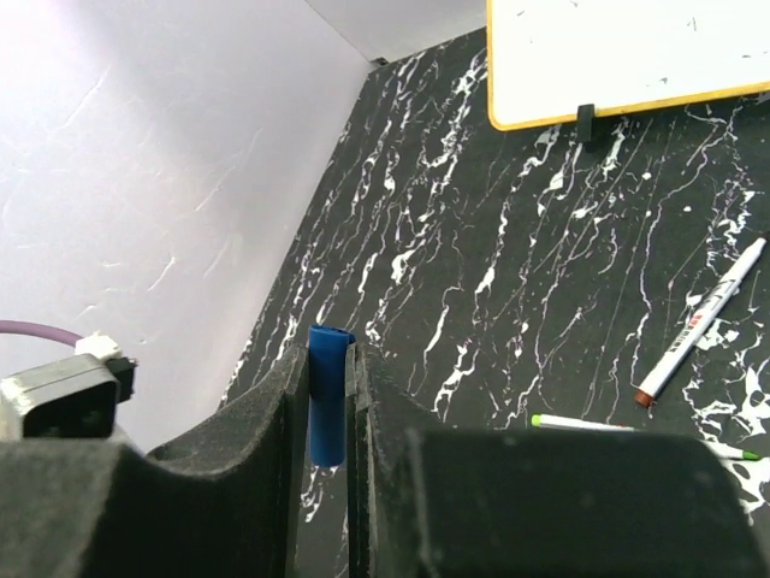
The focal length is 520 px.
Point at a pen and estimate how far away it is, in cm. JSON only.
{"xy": [720, 294], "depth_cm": 32.8}
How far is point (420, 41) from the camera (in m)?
0.778
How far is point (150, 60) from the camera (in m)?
0.679
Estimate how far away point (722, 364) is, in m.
0.318
